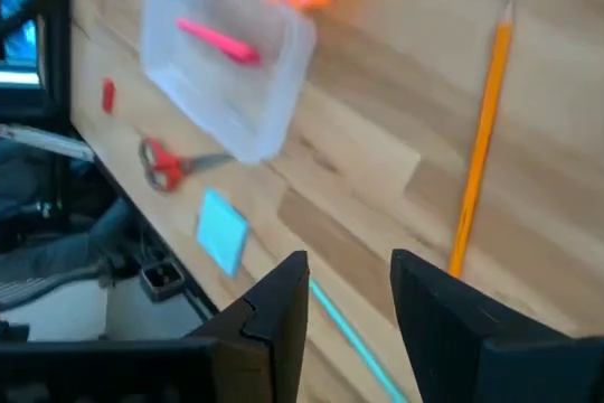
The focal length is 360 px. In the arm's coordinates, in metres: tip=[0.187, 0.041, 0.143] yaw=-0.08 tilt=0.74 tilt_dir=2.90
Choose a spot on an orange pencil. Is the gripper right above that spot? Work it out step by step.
Orange pencil: pixel (479, 168)
Spot straight below the gripper: (509, 186)
Error right in the picture ~ -0.018 m
Error up in the picture ~ 0.010 m
Picture right, in the arm's axes = (cos(yaw), sin(yaw)) = (cos(-0.08), sin(-0.08)) = (0.997, -0.080)
Picture up, in the arm's axes = (-sin(yaw), cos(yaw)) = (0.080, 0.997)
Move = error right * picture right + error up * picture up = -0.018 * (0.997, -0.080) + 0.010 * (0.080, 0.997) = (-0.017, 0.011) m
Target = tip + move = (0.187, 0.041) + (-0.017, 0.011) = (0.170, 0.052) m
Length of the move = sqrt((-0.017)**2 + 0.011**2) = 0.02025 m
Lined up (within 0.02 m)? 0.02025 >= 0.02, so no
